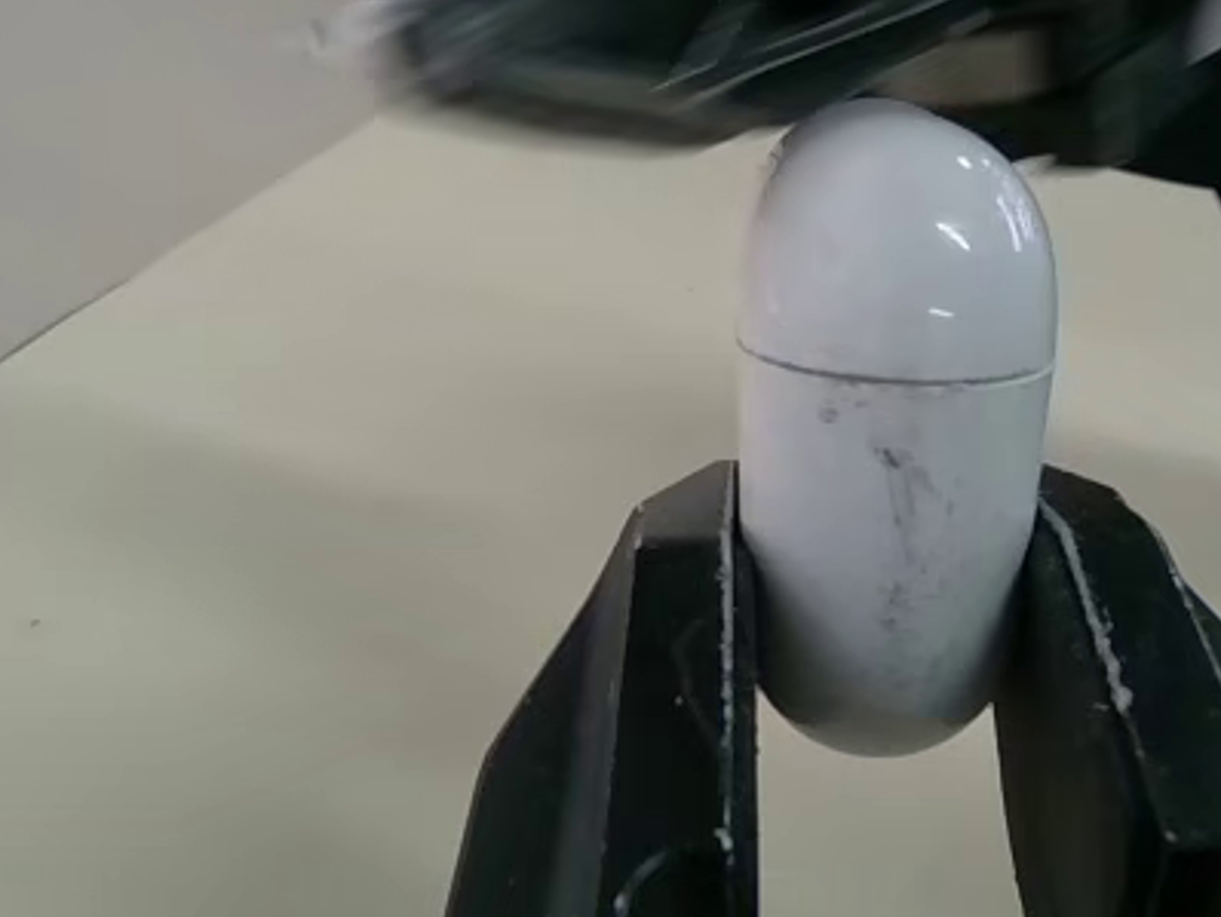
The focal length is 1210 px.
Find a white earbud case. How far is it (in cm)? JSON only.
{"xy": [900, 424], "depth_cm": 7.3}
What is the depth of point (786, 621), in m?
0.079
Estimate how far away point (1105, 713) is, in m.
0.066
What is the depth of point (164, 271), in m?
0.336
